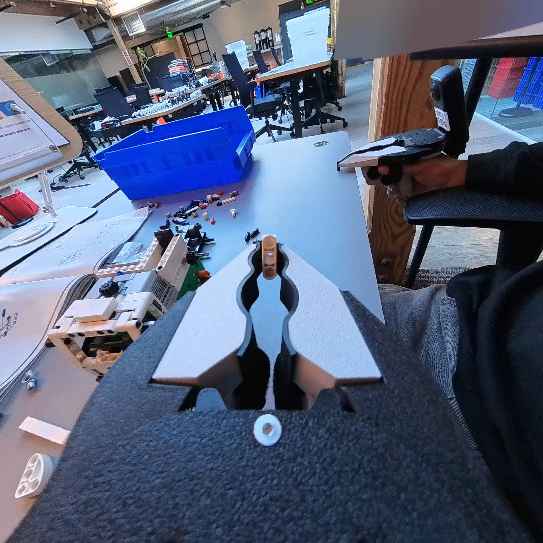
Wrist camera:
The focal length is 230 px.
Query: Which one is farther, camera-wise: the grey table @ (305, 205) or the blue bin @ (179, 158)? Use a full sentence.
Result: Of the grey table @ (305, 205) and the blue bin @ (179, 158), the camera is farther from the blue bin.
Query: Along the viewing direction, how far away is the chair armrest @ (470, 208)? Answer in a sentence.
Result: The distance between the camera and the chair armrest @ (470, 208) comes out to 323 millimeters.
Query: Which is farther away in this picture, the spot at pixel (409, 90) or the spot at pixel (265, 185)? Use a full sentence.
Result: In terms of distance to the camera, between the spot at pixel (409, 90) and the spot at pixel (265, 185) the larger belongs to the spot at pixel (409, 90).
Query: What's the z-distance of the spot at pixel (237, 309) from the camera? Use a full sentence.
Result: Looking through the camera, the spot at pixel (237, 309) is about 87 millimeters away.
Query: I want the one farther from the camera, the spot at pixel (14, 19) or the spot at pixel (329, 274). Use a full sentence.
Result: Between the spot at pixel (14, 19) and the spot at pixel (329, 274), the one lying at greater depth is the spot at pixel (14, 19).
